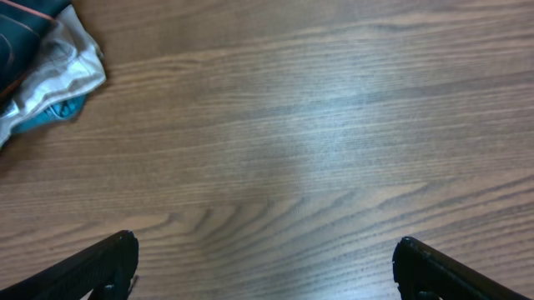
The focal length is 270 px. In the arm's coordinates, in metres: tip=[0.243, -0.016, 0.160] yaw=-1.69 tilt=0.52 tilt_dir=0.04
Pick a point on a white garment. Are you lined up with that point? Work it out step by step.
White garment: at (68, 74)
Spot straight below the gripper: (281, 195)
Gap right in the image ~ -0.199 m
Gap up in the image ~ 0.110 m
Image right, in the arm's axes = (cos(yaw), sin(yaw)) = (cos(-1.69), sin(-1.69)) = (-0.119, -0.993)
Image up, in the arm's axes = (-sin(yaw), cos(yaw)) = (0.993, -0.119)
Move = gap right * image right + gap up * image up = -0.199 * (-0.119, -0.993) + 0.110 * (0.993, -0.119) = (0.133, 0.185) m
Goal = tip + move = (0.243, -0.016) + (0.133, 0.185) = (0.376, 0.169) m
Distance to move = sqrt(0.133**2 + 0.185**2) = 0.228 m
Lined up (within 0.02 m)? 0.228 >= 0.02, so no
